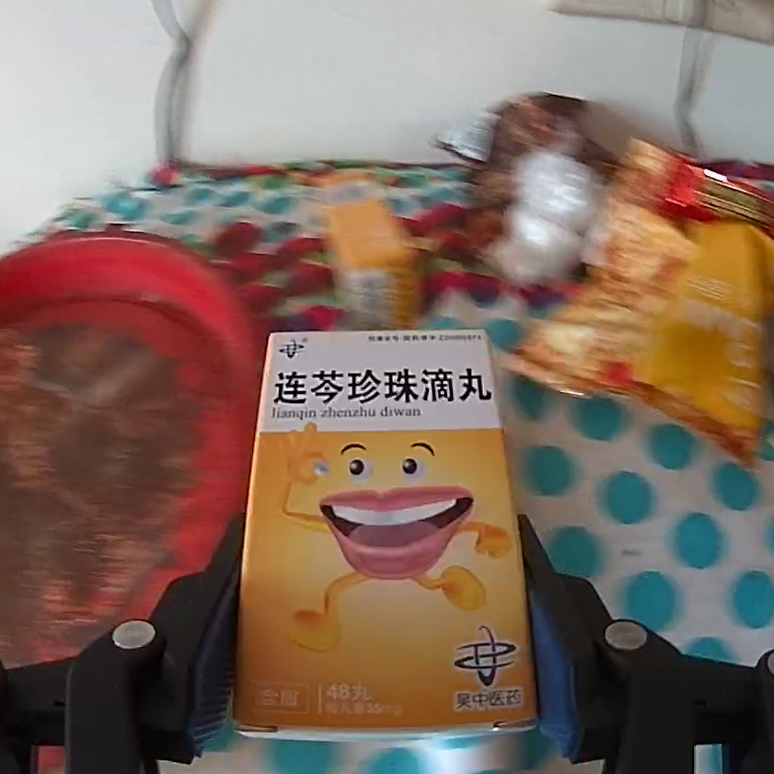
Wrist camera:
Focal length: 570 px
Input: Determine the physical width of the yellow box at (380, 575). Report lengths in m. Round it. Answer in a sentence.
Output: A grasp on the yellow box at (380, 575) requires a jaw opening of about 0.05 m.
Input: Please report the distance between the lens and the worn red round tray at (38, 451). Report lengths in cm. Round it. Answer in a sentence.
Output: From the viewpoint of this photo, the worn red round tray at (38, 451) is 25 cm away.
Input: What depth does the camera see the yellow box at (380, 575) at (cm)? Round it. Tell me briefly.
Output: The depth of the yellow box at (380, 575) is 9 cm.
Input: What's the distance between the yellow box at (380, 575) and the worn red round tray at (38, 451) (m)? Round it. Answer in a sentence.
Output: The Euclidean distance from the yellow box at (380, 575) to the worn red round tray at (38, 451) measures 0.23 m.
